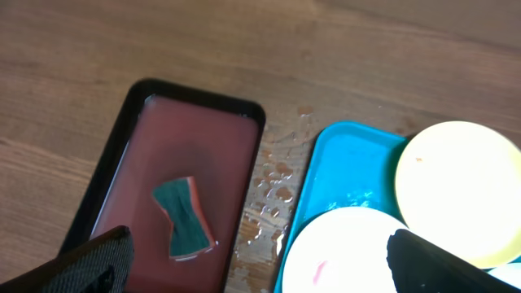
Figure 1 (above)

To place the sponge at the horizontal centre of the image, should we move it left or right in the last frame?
right
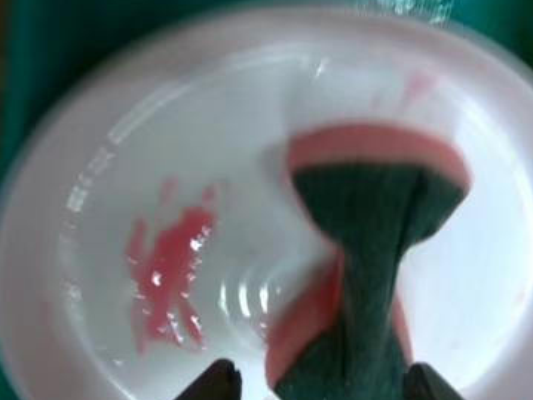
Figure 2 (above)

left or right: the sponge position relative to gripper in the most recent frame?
right
